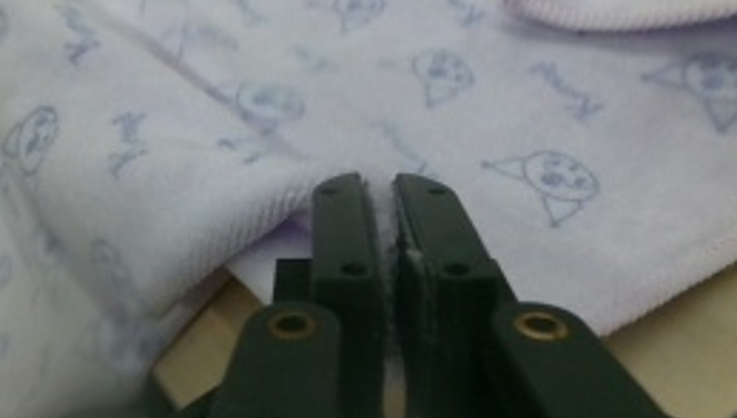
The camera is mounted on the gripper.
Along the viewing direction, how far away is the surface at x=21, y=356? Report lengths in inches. 7 in
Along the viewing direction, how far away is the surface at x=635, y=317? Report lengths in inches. 5 in
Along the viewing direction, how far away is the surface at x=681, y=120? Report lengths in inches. 7 in
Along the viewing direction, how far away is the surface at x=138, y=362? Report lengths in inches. 7 in
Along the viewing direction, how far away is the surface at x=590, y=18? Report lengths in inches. 8 in
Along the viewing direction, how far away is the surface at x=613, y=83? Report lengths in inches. 7 in
